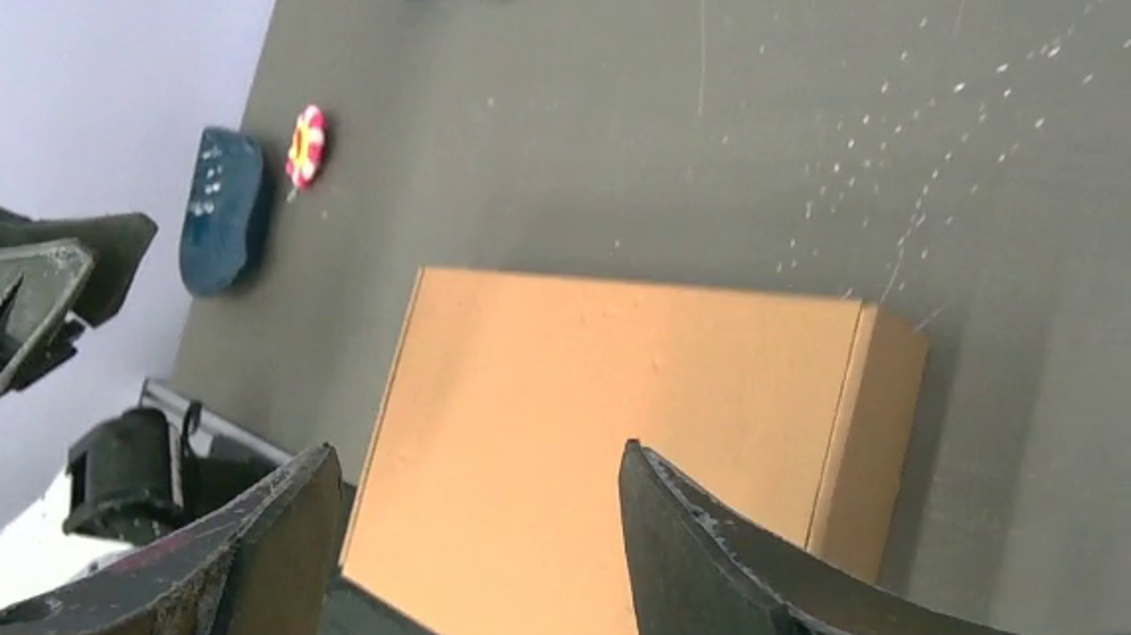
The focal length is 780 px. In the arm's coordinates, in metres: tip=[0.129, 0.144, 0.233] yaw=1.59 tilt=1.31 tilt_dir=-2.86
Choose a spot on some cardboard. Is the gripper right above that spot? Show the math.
Cardboard: pixel (778, 398)
Where the gripper would land: (840, 532)
Offset right in the image ≈ -0.009 m
Offset up in the image ≈ 0.048 m
Image right, in the arm's axes = (cos(yaw), sin(yaw)) = (cos(1.59), sin(1.59)) = (-0.019, 1.000)
Image up, in the arm's axes = (-sin(yaw), cos(yaw)) = (-1.000, -0.019)
Move = offset right × image right + offset up × image up = -0.009 × (-0.019, 1.000) + 0.048 × (-1.000, -0.019) = (-0.048, -0.010) m
New position = tip + move = (0.129, 0.144) + (-0.048, -0.010) = (0.081, 0.134) m
Distance to move = √((-0.048)² + (-0.010)²) = 0.049 m
Lined up (within 0.02 m)? 0.049 ≥ 0.02, so no
